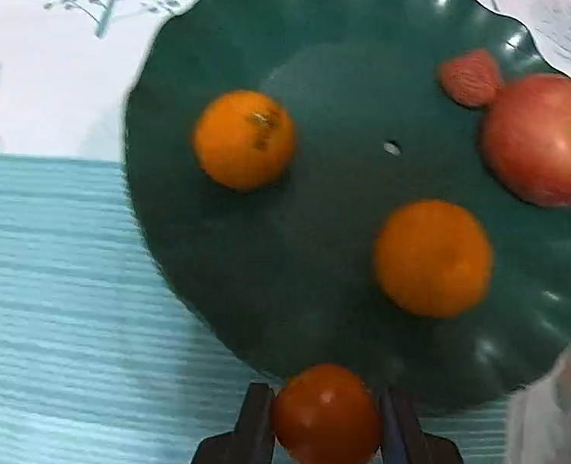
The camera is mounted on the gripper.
Pick the farther one: the red tomato near (326, 419) or the small red fruit near (469, 76). Answer in a sentence.
The small red fruit, it's more distant.
Tell me if the dark green scalloped plate near (306, 14) is farther away than the red apple near (548, 139). Write 1 for yes and 0 for no.
1
If you measured from the camera, would point (100, 426) or point (67, 226) be closer? Answer in a sentence.
Point (100, 426) is nearer the lens.
Which is farther from the spot the photo was taken from, point (21, 463) or point (369, 421)? Answer in a sentence.
Point (21, 463) sits farther back.
